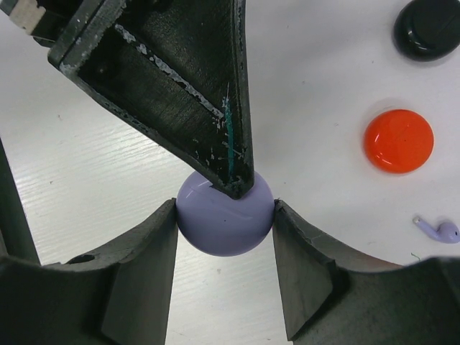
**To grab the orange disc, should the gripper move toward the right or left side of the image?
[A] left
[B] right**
B

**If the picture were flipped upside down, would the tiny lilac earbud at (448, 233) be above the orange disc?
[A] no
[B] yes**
B

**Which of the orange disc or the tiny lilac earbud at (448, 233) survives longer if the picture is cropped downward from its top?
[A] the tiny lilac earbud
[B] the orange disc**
A

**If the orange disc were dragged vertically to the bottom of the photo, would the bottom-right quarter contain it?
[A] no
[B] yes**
B

